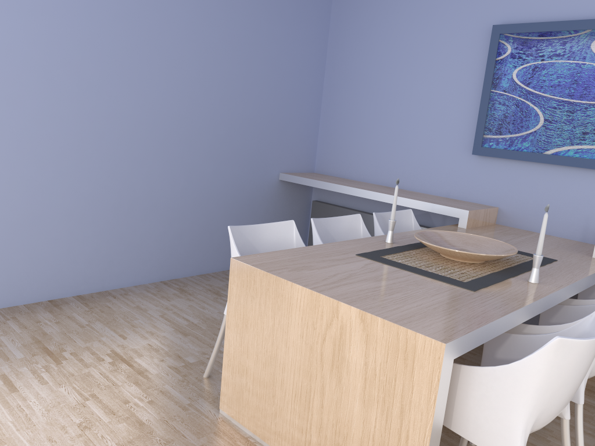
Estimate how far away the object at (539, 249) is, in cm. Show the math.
Opposite edges: (547, 205), (533, 283)
Real size ≈ 34.2 cm
Apparent size = sqrt((547 - 533)^2 + (283 - 205)^2) = 79 px
Focal length ≈ 520 px
Depth = focal length * real size / apparent size = 520 * 34.2 / 79 = 225.1 cm
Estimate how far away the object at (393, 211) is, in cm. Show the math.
Opposite edges: (398, 179), (389, 243)
Real size ≈ 34.4 cm
Apparent size = sqrt((398 - 389)^2 + (243 - 179)^2) = 65 px
Depth = focal length * real size / apparent size = 520 * 34.4 / 65 = 275.2 cm
